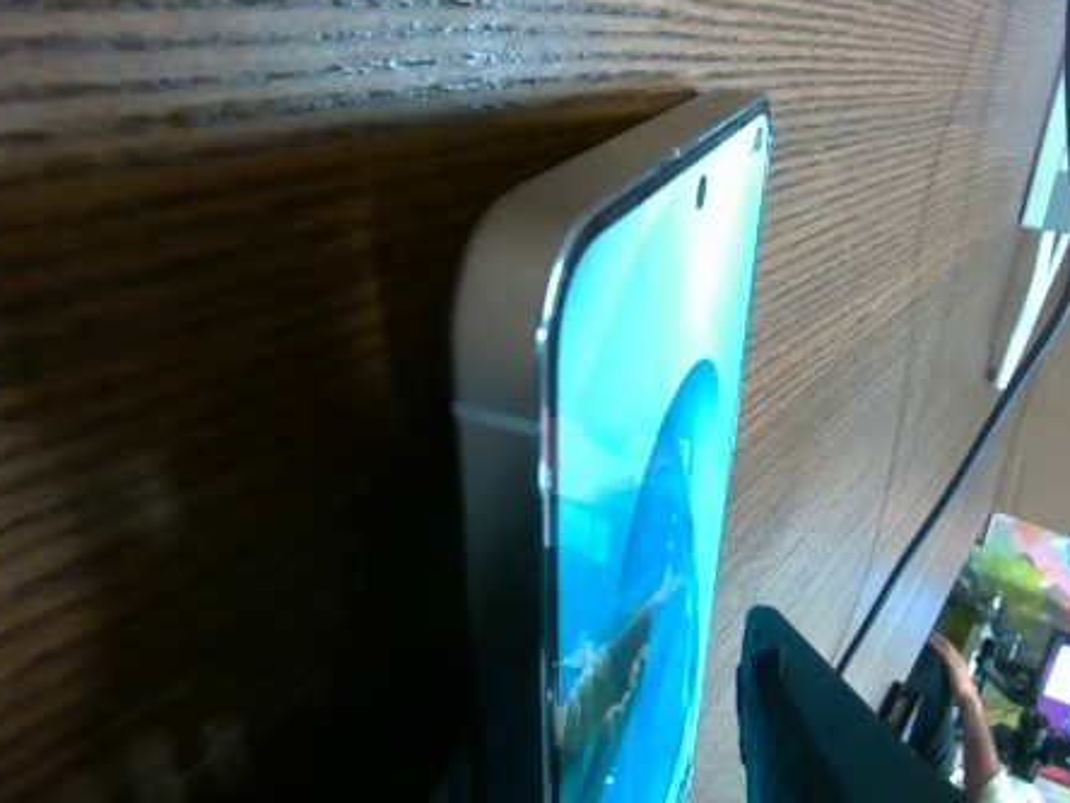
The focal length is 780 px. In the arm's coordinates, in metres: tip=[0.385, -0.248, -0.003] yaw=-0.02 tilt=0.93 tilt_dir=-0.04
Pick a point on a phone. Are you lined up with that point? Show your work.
Phone: at (608, 271)
Going straight down, the gripper lands at: (616, 647)
Offset right in the picture ≈ -0.010 m
Offset up in the picture ≈ 0.054 m
Picture right, in the arm's axes = (cos(yaw), sin(yaw)) = (cos(-0.02), sin(-0.02)) = (1.000, -0.020)
Picture up, in the arm's axes = (-sin(yaw), cos(yaw)) = (0.020, 1.000)
Move = offset right * picture right + offset up * picture up = -0.010 * (1.000, -0.020) + 0.054 * (0.020, 1.000) = (-0.009, 0.054) m
Goal = tip + move = (0.385, -0.248) + (-0.009, 0.054) = (0.376, -0.194) m
Length of the move = sqrt((-0.009)^2 + 0.054^2) = 0.055 m
Lined up (within 0.02 m)? 0.055 >= 0.02, so no
